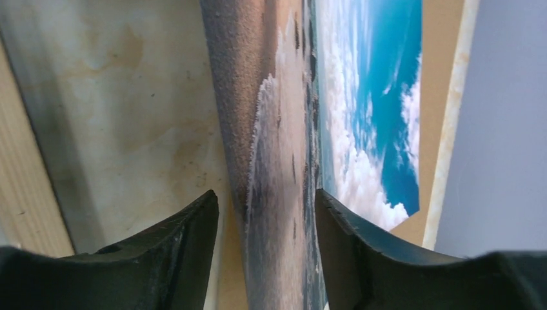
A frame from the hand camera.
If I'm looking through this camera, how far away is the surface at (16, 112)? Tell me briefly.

4.0 in from the camera.

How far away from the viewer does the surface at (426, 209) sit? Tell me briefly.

Depth: 14.6 in.

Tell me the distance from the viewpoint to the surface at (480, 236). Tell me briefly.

Maybe 17.0 in.

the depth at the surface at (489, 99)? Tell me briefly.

The surface at (489, 99) sits about 16.6 in away.

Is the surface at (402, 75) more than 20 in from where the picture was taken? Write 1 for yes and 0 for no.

0

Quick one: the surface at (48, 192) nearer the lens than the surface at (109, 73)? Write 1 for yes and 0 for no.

1

